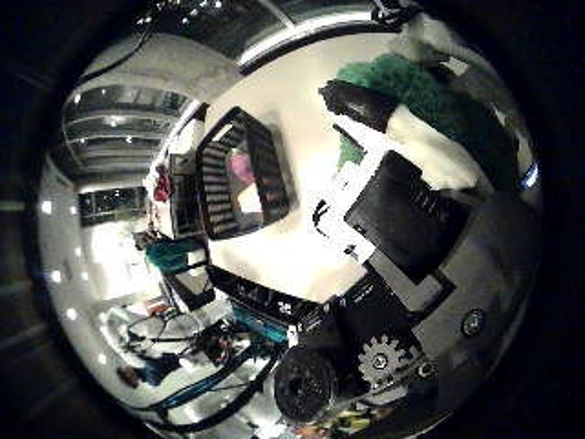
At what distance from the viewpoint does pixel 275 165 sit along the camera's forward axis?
0.387 m

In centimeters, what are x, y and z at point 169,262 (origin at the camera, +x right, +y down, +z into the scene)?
(-181.1, 69.0, 155.3)

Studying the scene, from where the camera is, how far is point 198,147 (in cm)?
41.7

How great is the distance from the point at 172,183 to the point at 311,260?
1588 mm

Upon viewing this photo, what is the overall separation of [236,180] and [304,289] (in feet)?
1.561

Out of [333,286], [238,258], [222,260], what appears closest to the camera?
[333,286]

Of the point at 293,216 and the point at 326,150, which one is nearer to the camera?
the point at 326,150

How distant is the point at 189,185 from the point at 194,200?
0.394 meters

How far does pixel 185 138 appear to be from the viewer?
60.86 inches

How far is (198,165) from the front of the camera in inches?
17.46

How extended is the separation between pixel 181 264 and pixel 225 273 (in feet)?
3.409

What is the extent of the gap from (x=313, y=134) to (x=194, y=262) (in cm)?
233.7

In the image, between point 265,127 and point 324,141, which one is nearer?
point 324,141

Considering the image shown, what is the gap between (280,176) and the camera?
399 millimetres

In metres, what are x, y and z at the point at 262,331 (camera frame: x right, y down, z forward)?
(-0.120, 0.494, 0.469)

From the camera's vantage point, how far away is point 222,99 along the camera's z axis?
1.733ft

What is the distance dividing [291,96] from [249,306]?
80.1 cm

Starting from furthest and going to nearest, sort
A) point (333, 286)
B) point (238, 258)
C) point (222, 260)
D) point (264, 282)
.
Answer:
point (222, 260)
point (238, 258)
point (264, 282)
point (333, 286)

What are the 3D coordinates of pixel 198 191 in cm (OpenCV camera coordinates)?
(-33.3, -9.1, 43.5)

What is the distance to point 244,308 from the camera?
517 millimetres

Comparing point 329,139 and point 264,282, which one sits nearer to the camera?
point 329,139

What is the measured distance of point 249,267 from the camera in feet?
1.780

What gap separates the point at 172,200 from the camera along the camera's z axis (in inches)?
46.13
